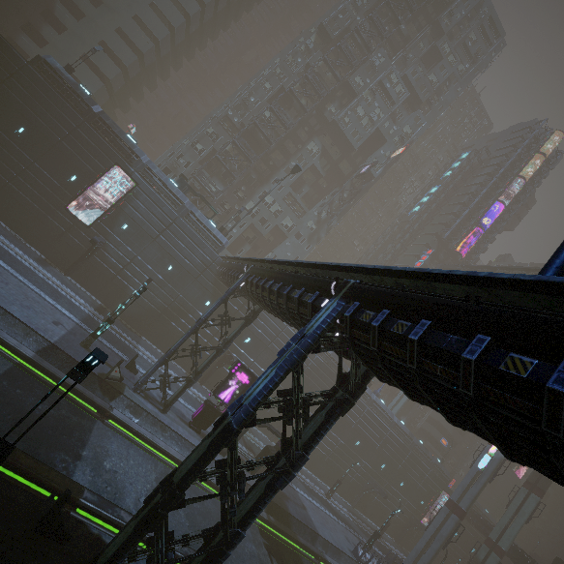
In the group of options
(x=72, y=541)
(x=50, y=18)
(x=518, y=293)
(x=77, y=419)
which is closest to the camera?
(x=518, y=293)

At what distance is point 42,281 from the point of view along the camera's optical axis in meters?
24.3

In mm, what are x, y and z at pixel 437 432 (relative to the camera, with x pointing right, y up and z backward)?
(31859, -30904, -62872)

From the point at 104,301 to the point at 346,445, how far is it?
36792 mm

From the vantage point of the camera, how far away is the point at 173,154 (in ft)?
150

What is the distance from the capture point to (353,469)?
146 feet

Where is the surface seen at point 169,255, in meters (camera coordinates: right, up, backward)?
(-12.18, 2.82, -33.60)

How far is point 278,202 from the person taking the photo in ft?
170

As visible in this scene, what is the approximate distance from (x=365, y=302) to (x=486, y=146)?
78237 mm

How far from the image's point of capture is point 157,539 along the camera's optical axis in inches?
345

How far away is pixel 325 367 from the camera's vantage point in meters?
41.3

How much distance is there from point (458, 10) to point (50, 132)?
71969mm

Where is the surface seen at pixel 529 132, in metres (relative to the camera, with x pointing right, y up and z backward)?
(51.59, 31.20, -65.41)

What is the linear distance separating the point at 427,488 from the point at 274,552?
41380mm

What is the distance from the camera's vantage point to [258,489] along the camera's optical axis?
10222 millimetres

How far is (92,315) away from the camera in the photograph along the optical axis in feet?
87.3

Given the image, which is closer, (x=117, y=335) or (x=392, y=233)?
(x=117, y=335)

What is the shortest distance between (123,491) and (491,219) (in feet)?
249

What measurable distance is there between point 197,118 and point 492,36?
6548cm

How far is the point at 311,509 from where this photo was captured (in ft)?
96.3

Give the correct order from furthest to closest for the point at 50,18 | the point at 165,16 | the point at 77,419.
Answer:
the point at 165,16 → the point at 50,18 → the point at 77,419

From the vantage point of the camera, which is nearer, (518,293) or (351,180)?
(518,293)

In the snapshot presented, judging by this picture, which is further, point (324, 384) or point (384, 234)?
point (384, 234)
